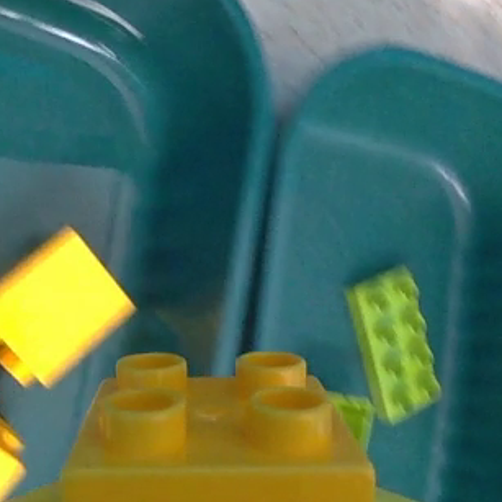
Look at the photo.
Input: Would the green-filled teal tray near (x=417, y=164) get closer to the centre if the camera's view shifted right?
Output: yes
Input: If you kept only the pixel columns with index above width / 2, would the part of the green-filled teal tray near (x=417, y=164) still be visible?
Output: yes
